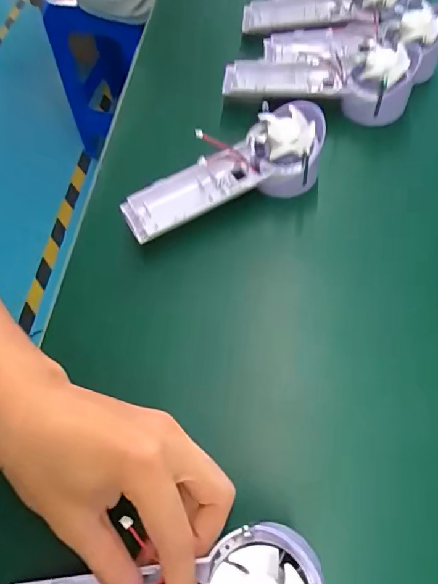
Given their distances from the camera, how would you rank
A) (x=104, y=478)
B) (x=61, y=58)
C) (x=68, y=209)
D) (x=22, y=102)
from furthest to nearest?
(x=22, y=102), (x=68, y=209), (x=61, y=58), (x=104, y=478)

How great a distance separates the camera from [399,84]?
356mm

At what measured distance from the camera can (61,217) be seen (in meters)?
1.290

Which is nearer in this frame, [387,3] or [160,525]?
[160,525]

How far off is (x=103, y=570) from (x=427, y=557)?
38.6 centimetres

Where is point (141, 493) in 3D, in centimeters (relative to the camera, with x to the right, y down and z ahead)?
(-3.7, 9.6, 20.8)

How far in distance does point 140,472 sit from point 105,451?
2.0 centimetres

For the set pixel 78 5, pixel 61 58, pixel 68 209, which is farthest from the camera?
pixel 68 209

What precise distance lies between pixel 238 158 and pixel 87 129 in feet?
3.593

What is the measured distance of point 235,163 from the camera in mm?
350

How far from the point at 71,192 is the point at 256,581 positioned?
1.261 meters

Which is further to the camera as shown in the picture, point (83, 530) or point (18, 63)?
point (18, 63)

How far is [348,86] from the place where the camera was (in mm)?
375

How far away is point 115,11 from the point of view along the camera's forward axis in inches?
35.67

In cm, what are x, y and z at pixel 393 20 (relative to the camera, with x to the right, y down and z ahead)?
(16.8, -26.3, 39.6)

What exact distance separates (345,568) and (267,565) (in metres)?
0.336

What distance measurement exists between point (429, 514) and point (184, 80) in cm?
141.8

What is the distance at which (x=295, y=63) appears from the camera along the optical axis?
40.2 cm

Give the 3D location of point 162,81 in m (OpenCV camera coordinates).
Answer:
(-0.192, -0.726, 1.449)

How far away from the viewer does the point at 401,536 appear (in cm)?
46.4

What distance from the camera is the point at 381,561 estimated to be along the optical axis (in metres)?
0.461

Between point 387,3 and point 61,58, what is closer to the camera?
point 387,3

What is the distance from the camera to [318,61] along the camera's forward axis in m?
0.395
